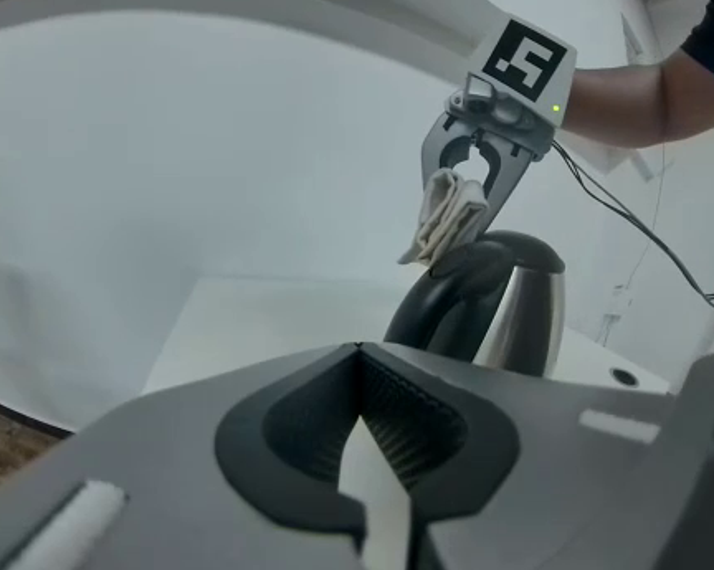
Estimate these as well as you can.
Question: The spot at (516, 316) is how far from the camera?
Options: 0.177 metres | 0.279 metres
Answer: 0.177 metres

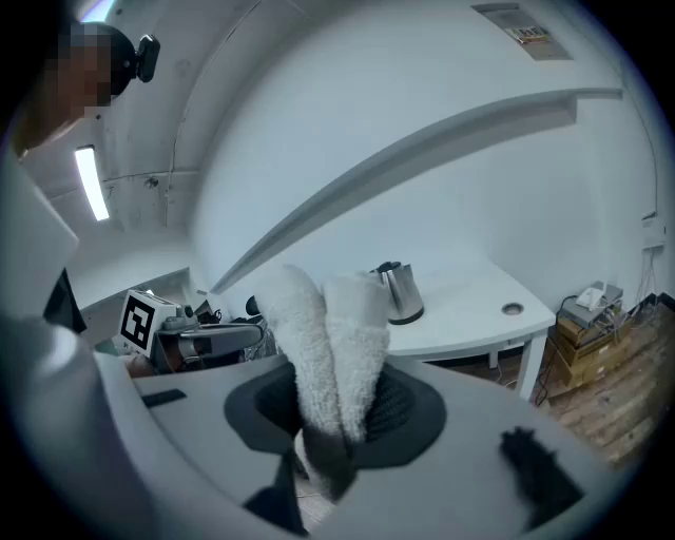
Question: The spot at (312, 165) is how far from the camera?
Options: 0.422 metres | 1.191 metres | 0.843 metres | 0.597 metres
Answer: 0.843 metres

